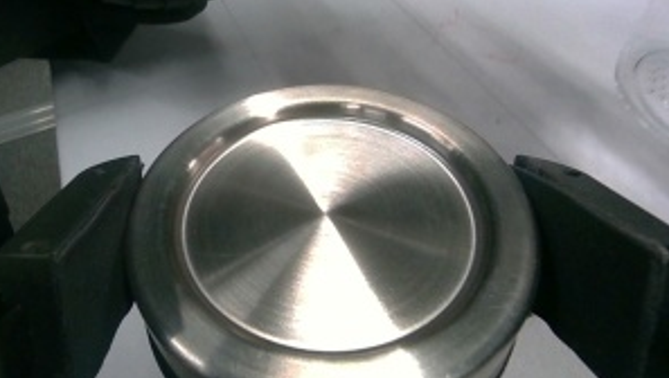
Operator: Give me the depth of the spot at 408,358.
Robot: 6.8 cm.
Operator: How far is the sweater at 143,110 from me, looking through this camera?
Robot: Can't see any sweater.
